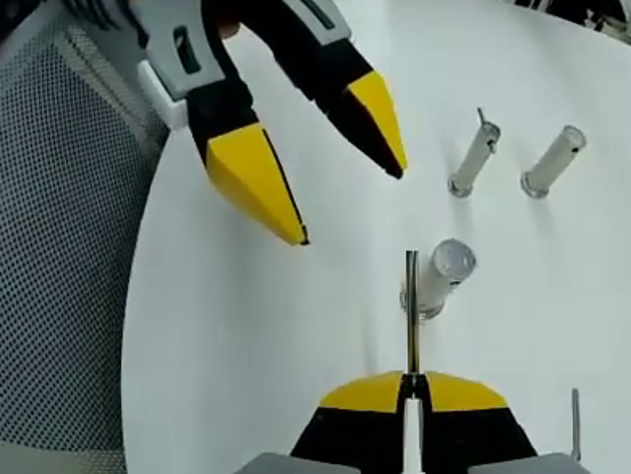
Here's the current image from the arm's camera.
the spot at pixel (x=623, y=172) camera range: 0.235 m.
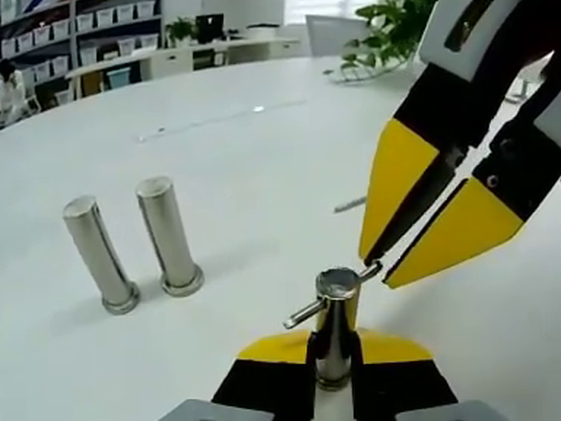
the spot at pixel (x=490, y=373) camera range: 0.109 m.
